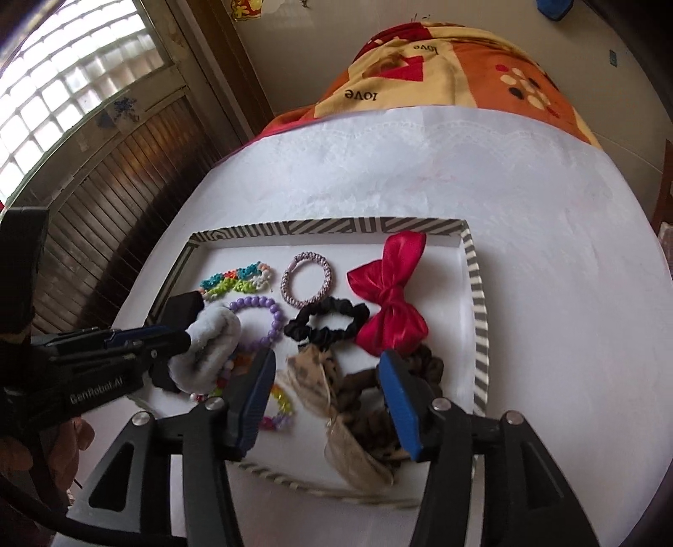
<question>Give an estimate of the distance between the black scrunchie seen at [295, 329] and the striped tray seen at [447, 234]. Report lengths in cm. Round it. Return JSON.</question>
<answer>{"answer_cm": 16}</answer>
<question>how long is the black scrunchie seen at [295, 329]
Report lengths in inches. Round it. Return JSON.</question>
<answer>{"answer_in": 3}</answer>
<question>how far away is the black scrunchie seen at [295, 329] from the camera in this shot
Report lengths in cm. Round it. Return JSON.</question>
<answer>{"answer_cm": 21}</answer>
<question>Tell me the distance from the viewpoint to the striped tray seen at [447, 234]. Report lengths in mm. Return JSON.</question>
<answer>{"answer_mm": 220}</answer>
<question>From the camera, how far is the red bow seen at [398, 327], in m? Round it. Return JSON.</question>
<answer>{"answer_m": 0.17}</answer>
